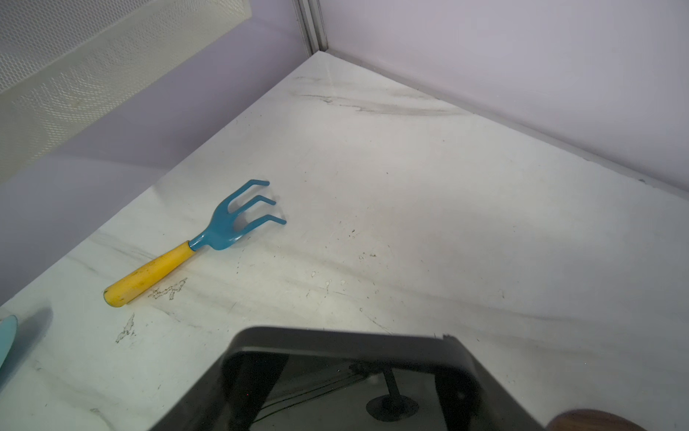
**Checking: how far is pixel 543,417 from my camera right now (inches)? Return JSON.**
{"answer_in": 7}

**Give me the direct distance from pixel 460,235 to pixel 543,417. In inches, please. Return JSON.**
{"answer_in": 6}

**What's the camera depth reading for pixel 232,26 (inches)? Return JSON.**
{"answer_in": 11}

**What's the z-distance of pixel 196,192 from the camera (inches)? Return JSON.**
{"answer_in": 14}

**Give me the direct distance from pixel 196,192 to pixel 442,346. In inches, please. Return JSON.**
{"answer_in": 15}

**Along the viewing direction, how far away is pixel 336,74 (inches)? Return JSON.**
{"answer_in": 17}

**What's the depth of pixel 460,235 in this frame (inches)? Return JSON.**
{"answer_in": 10}

**What's the z-distance of pixel 532,74 from the camera (inches)? Return JSON.**
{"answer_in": 11}

